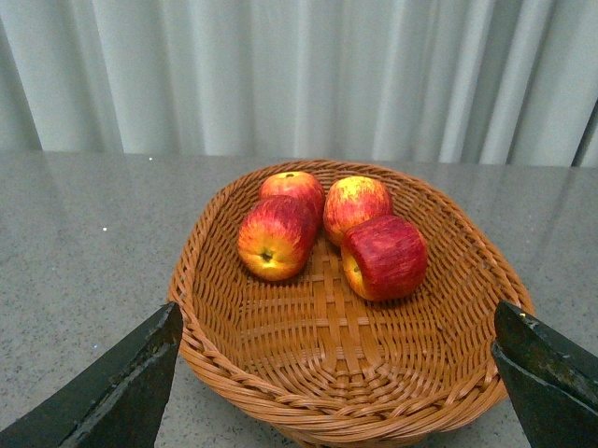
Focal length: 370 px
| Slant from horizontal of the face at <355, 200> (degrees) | 39 deg |
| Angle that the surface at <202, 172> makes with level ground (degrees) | 0 deg |
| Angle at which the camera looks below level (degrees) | 29 deg |
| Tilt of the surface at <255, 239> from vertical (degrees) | 12 deg |
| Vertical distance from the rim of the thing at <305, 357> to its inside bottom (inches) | 2.4 inches |
